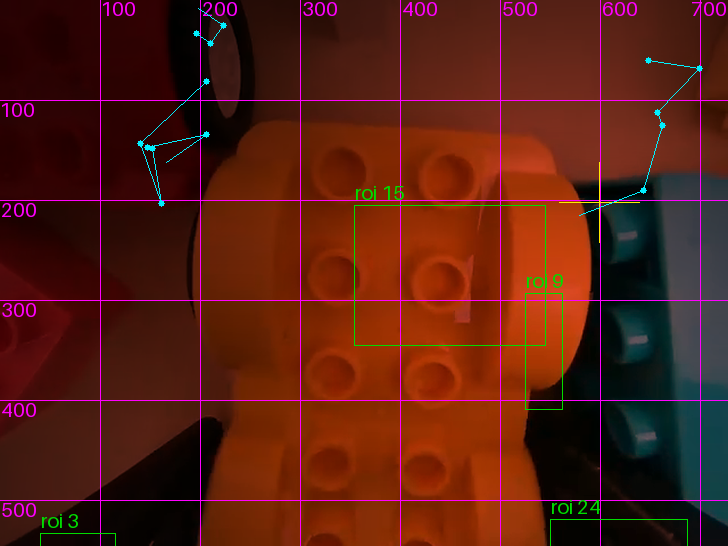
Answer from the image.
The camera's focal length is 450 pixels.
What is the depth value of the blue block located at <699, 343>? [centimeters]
About 6.4 centimetres
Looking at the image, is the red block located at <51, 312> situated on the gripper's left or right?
Left
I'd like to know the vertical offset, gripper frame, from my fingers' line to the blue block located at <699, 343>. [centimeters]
Up: 3.6 centimetres
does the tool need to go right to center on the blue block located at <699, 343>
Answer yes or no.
Yes
